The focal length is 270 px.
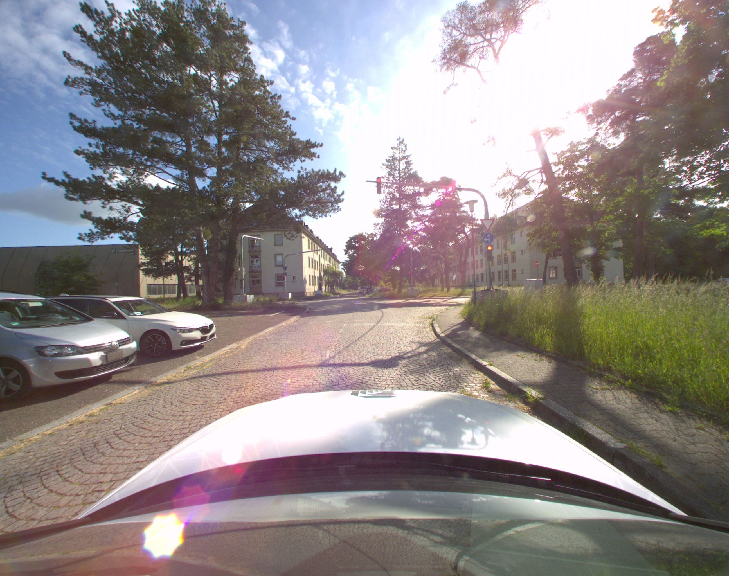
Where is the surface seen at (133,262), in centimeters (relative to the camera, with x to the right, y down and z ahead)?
(-4095, -415, 4728)

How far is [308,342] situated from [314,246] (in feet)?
169

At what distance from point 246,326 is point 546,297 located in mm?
10892

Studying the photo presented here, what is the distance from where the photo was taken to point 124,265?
156ft

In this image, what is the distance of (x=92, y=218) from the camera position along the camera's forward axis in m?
12.7

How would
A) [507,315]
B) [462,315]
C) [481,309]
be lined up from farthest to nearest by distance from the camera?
[462,315], [481,309], [507,315]

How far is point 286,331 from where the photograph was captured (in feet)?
34.2

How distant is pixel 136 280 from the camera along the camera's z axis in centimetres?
4737

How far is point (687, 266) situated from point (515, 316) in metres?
84.4

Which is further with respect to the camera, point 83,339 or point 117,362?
point 117,362

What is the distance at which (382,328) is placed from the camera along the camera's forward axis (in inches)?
396

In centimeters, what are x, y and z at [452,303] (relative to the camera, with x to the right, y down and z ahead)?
(718, 142, 2354)

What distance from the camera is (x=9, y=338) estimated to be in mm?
4078

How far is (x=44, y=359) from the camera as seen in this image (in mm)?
4086

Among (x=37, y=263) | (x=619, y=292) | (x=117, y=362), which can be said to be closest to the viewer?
(x=117, y=362)

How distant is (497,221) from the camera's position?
679 inches

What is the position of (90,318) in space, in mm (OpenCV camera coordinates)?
(-5669, 646, 5532)

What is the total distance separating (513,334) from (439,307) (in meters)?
12.9

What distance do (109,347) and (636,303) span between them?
369 inches

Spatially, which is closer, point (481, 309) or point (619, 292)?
point (619, 292)

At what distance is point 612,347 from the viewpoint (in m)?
4.38

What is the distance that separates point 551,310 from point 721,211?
16.1 m

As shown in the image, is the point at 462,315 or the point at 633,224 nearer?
the point at 462,315
